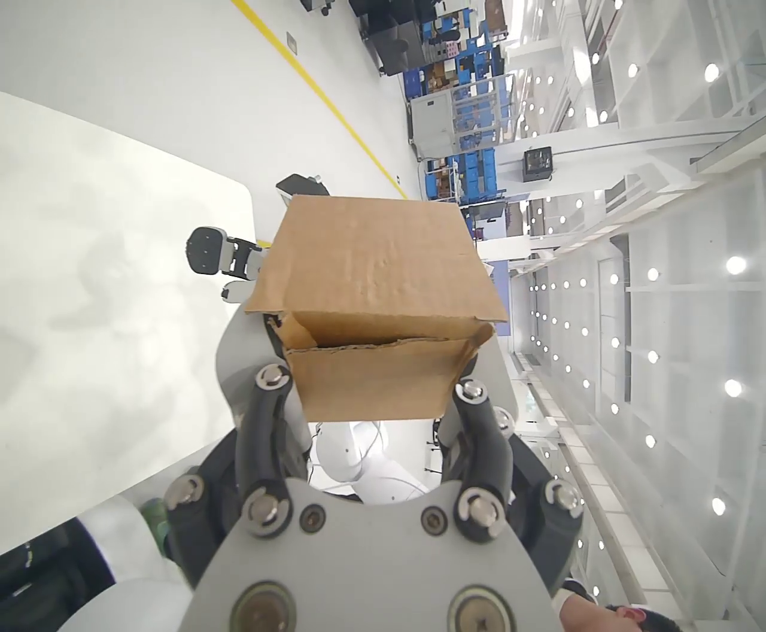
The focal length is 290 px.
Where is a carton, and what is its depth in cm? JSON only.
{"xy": [371, 276], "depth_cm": 10.3}
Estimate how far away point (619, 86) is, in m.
5.200
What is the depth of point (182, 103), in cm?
124.4
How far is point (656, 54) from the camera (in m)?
4.319
